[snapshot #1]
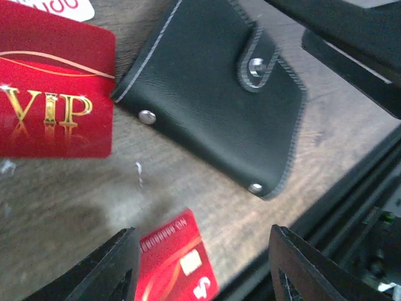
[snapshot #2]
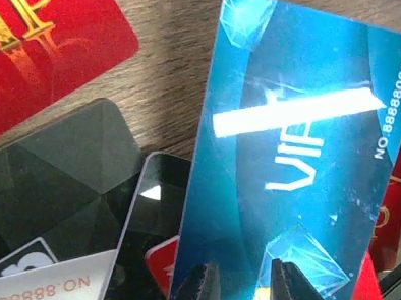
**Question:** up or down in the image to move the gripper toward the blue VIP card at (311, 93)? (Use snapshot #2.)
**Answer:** up

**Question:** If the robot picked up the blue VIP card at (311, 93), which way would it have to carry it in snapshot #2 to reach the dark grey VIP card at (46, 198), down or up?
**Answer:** down

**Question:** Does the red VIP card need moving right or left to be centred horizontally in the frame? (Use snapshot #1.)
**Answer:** right

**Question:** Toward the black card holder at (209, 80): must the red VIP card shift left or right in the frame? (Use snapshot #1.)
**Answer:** right

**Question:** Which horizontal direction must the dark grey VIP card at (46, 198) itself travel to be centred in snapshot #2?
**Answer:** right

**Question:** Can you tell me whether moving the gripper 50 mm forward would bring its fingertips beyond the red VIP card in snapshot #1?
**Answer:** yes

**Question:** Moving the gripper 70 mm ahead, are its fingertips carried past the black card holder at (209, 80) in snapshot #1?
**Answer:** yes

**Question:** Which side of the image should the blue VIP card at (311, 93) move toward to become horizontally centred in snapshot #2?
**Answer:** left

